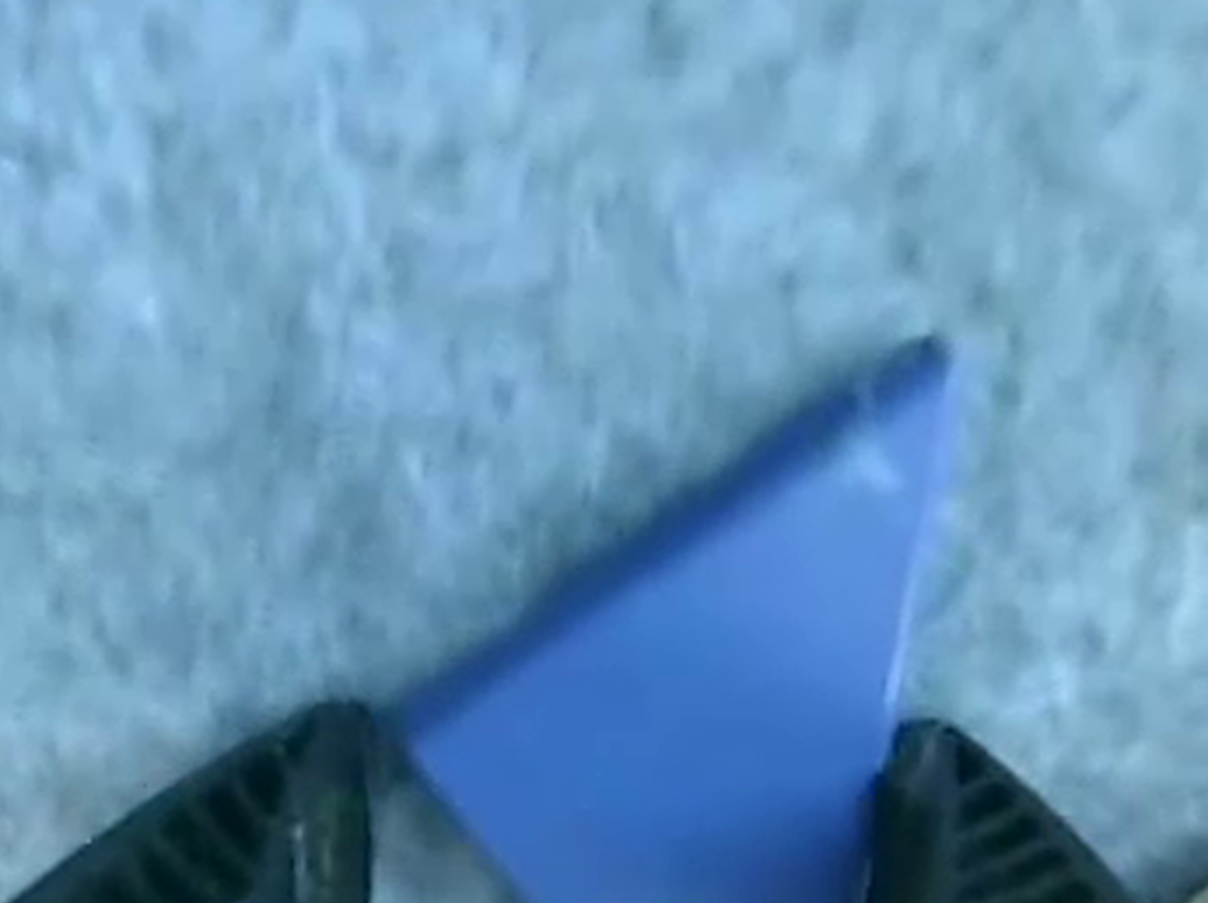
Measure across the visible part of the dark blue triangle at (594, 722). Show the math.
True size ≈ 3.2 cm
Edges: (423, 687), (872, 780)
Size in the image = √((872 - 423)² + (780 - 687)²) = 459 px
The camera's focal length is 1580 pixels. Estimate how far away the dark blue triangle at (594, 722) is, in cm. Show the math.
Depth = focal length × true size / size in the image = 1580 × 3.2 / 459 = 11.0 cm
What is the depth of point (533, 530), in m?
0.113
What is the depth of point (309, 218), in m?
0.108
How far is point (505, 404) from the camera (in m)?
0.111
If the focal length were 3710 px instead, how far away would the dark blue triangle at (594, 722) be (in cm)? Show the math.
Depth = focal length × true size / size in the image = 3710 × 3.2 / 459 = 25.9 cm
